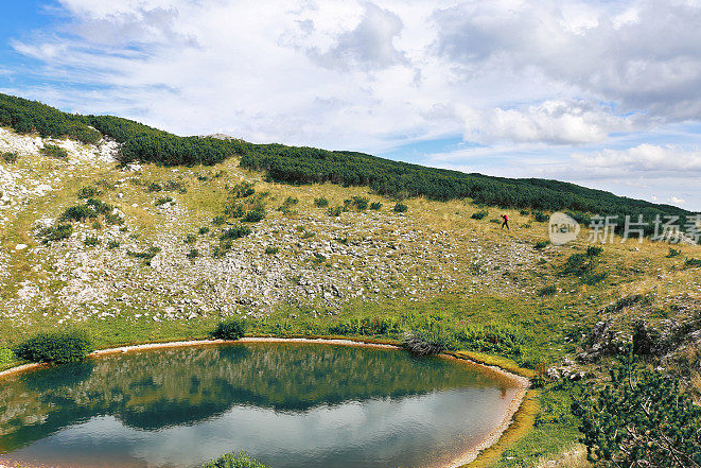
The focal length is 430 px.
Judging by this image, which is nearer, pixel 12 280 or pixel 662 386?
pixel 662 386

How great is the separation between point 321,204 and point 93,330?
96.0 ft

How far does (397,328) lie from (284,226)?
20.4m

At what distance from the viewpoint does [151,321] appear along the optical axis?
36.8 metres

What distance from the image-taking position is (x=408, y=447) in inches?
729

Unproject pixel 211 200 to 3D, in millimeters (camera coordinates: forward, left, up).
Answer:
(55290, 17827, 4359)

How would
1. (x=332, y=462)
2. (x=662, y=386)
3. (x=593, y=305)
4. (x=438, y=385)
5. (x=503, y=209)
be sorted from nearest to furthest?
1. (x=662, y=386)
2. (x=332, y=462)
3. (x=438, y=385)
4. (x=593, y=305)
5. (x=503, y=209)

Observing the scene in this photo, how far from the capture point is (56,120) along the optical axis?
60.3 m

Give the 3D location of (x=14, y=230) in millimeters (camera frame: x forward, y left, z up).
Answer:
(41522, 32087, 302)

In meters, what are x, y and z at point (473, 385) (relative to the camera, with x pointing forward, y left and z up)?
(25.99, -7.52, -9.25)

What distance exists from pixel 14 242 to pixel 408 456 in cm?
4107

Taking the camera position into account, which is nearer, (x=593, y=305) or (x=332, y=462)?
(x=332, y=462)

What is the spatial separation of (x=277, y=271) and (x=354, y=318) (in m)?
10.3

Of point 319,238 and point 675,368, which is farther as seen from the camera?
point 319,238

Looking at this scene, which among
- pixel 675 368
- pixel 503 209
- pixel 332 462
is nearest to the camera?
pixel 332 462

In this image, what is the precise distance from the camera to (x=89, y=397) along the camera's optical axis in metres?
24.8

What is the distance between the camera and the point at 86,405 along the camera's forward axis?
23.5 meters

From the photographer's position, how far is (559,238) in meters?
46.1

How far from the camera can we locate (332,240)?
1901 inches

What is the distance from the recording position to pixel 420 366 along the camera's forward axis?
29.7 metres

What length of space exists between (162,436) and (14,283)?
2537 cm

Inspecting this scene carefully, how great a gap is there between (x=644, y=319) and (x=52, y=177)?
61.0 metres

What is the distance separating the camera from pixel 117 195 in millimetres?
51820
